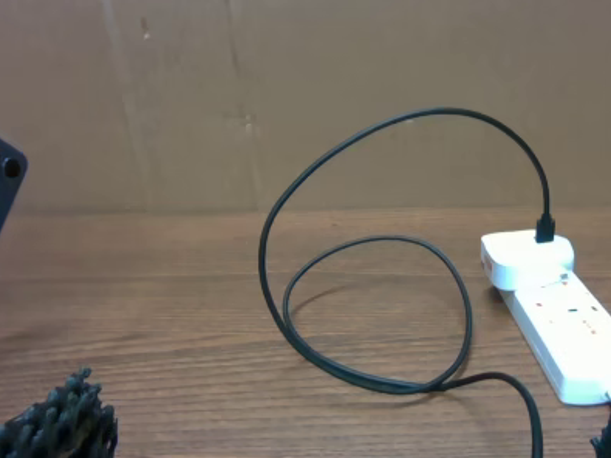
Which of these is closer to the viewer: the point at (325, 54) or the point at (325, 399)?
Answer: the point at (325, 399)
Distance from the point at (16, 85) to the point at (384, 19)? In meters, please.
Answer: 0.446 m
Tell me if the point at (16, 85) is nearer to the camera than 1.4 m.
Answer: yep
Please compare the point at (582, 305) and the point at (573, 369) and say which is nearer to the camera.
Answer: the point at (573, 369)
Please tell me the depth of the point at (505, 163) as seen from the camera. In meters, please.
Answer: 0.575 m
